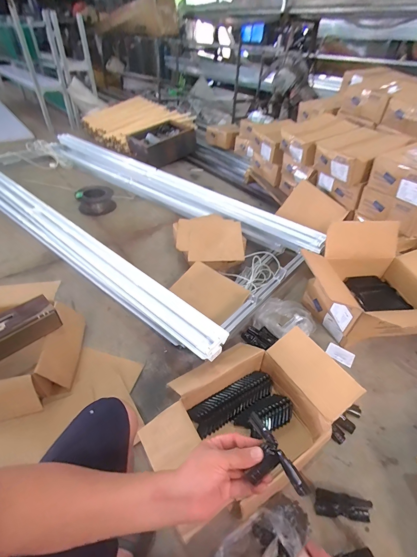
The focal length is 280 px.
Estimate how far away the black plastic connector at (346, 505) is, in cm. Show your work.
Edges: (314, 497), (372, 508)
Real span ~ 14.5 cm
Span in pixels = sqrt((372 - 314)**2 + (508 - 497)**2) = 59 px
Depth = focal length * real span / span in pixels = 280 * 14.5 / 59 = 68.8 cm
